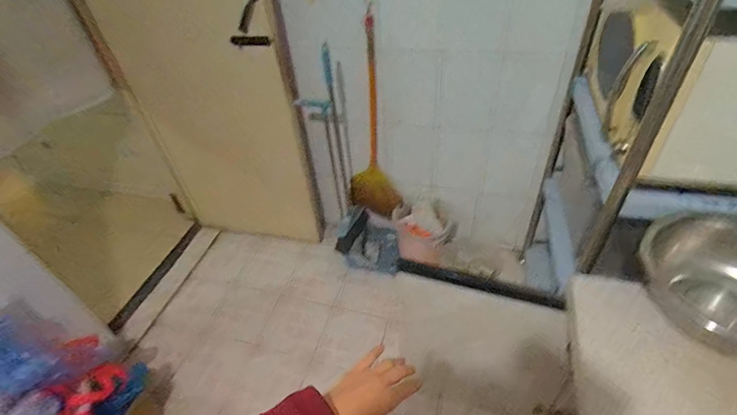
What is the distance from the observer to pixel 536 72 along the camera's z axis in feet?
4.777

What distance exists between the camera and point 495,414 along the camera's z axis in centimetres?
131.4

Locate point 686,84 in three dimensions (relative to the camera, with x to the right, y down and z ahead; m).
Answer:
(0.534, -0.207, 0.651)

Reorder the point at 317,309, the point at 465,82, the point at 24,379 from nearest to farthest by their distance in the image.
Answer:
the point at 24,379 → the point at 465,82 → the point at 317,309

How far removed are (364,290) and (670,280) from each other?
1254mm

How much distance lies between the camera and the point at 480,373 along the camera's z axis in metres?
1.151

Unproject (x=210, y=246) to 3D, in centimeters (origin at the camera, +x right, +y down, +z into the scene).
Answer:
(-82.9, 20.4, 203.6)

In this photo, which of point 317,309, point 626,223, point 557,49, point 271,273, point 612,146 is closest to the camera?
point 612,146

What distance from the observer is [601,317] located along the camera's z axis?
712 mm

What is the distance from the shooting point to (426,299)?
1.035 meters

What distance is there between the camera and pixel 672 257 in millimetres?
736

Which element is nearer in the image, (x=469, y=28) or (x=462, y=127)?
(x=469, y=28)

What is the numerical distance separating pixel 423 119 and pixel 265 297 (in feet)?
3.632

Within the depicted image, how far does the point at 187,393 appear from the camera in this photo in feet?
5.164

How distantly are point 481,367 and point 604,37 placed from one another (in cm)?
97.7

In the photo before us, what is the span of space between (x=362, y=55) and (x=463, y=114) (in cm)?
48.6

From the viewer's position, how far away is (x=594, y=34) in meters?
1.118

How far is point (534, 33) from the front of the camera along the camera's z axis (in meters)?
1.390

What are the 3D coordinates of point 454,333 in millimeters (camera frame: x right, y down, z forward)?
(236, 343, 1059)

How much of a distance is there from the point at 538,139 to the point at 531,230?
424 mm

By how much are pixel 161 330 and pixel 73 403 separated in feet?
2.092

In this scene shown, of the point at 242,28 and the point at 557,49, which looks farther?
the point at 557,49

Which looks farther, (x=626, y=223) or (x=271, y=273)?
(x=271, y=273)
